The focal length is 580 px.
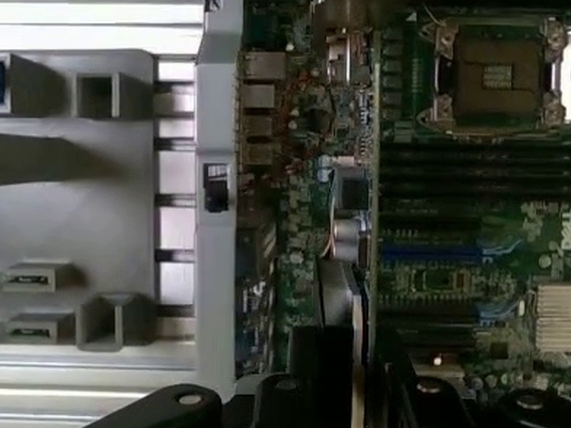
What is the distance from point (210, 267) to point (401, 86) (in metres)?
0.199

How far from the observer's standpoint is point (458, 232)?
378 millimetres

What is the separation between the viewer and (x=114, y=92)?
36.1 cm

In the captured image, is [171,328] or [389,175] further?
[171,328]

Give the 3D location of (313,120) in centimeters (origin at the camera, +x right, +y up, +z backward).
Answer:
(1.9, 6.2, -37.6)

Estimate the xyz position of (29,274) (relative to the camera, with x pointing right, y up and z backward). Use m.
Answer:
(-0.171, -0.040, -0.388)

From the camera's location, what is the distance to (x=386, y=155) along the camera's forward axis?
0.374 m

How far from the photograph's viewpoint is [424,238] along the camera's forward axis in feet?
1.245

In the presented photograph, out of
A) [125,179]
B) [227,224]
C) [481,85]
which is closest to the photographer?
[227,224]

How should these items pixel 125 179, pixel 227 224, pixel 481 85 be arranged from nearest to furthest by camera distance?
pixel 227 224
pixel 481 85
pixel 125 179

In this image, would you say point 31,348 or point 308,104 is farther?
point 31,348

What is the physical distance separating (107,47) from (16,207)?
13.1cm

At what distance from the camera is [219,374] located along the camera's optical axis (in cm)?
23.7

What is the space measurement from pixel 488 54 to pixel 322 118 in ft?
0.377

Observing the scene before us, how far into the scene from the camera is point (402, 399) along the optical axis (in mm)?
112

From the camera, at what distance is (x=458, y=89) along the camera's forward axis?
367 mm

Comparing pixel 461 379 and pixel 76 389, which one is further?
pixel 76 389

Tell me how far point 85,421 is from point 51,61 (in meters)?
0.262

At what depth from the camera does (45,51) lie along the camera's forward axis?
400mm

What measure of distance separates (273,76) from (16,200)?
0.208m

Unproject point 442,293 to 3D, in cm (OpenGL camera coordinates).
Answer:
(10.5, -5.3, -38.3)

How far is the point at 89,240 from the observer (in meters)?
0.410

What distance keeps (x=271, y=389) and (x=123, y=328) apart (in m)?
0.284
